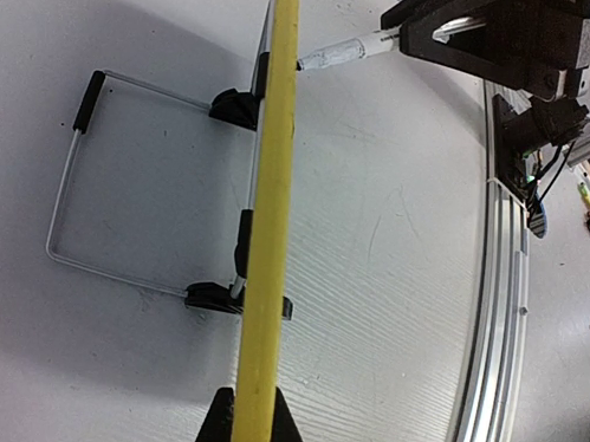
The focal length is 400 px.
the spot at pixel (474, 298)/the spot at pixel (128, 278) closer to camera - The spot at pixel (128, 278).
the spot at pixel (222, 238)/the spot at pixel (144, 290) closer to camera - The spot at pixel (144, 290).
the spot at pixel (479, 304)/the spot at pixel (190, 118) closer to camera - The spot at pixel (190, 118).
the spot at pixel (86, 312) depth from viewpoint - 225 millimetres.
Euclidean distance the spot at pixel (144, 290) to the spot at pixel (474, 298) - 353 millimetres.
